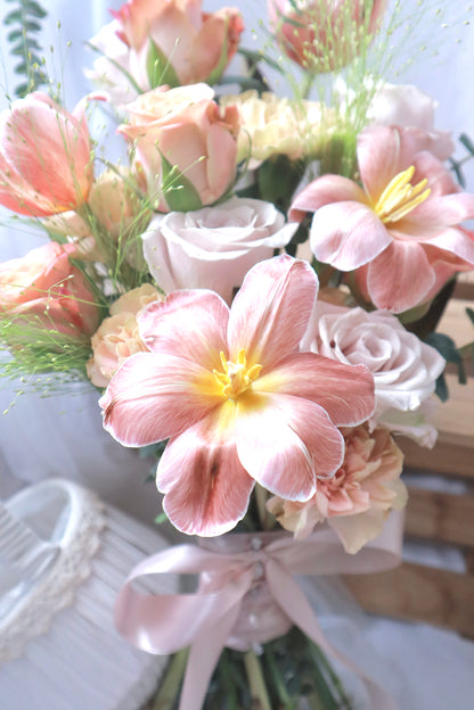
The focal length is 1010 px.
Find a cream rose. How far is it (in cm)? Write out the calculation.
Position in the image: (213, 245)
Edges: (147, 262), (295, 224)
Size in pixels = √((295 - 147)² + (262 - 224)²) = 153 px
Actual size ≈ 7.0 cm
Depth = focal length × actual size / size in pixels = 1010 × 7.0 / 153 = 46.2 cm
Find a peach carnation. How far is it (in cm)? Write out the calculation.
Position in the image: (119, 335)
Edges: (92, 384), (146, 283)
Size in pixels = √((146 - 92)² + (384 - 283)²) = 115 px
Actual size ≈ 5.3 cm
Depth = focal length × actual size / size in pixels = 1010 × 5.3 / 115 = 46.5 cm
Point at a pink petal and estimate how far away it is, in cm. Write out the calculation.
Position in the image: (203, 480)
Edges: (197, 423), (210, 535)
Size in pixels = √((210 - 197)² + (535 - 423)²) = 113 px
Actual size ≈ 4.5 cm
Depth = focal length × actual size / size in pixels = 1010 × 4.5 / 113 = 40.2 cm
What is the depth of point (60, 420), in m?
0.687
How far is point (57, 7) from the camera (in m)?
0.603
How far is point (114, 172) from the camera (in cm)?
49.7
